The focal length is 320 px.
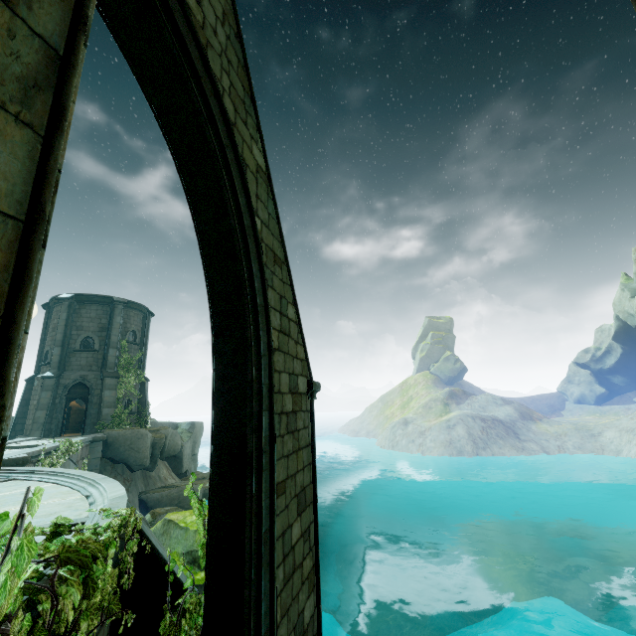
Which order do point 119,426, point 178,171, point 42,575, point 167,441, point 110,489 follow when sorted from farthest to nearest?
point 167,441 > point 119,426 > point 110,489 > point 178,171 > point 42,575

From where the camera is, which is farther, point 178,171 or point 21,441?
point 21,441

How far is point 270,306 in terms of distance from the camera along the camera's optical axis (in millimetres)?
4605

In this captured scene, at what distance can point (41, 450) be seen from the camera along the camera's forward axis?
12.3m

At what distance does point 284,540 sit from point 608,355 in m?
76.4

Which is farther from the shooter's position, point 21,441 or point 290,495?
point 21,441

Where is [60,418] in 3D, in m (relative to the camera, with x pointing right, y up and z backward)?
(-16.92, -6.62, -20.86)

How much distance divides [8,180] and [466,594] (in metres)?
32.2

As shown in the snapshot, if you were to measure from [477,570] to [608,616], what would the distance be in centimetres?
1077

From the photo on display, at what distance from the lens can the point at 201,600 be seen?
3.71m

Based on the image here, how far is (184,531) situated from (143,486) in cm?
1456

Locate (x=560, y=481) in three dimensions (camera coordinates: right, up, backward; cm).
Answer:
(2292, -1542, -3000)

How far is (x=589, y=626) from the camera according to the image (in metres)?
9.57

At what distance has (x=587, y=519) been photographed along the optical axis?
26016 millimetres

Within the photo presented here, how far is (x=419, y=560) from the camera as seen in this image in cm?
2591

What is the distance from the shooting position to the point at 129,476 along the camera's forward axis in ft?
68.0

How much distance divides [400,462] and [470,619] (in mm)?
24058

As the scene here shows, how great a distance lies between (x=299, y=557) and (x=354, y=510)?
35199 mm

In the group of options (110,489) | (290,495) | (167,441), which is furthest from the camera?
(167,441)

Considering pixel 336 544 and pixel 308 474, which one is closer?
pixel 308 474

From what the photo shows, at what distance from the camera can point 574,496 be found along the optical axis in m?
27.8

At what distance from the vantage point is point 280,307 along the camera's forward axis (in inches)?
195

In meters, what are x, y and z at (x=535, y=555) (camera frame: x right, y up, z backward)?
(16.07, -17.54, -23.53)
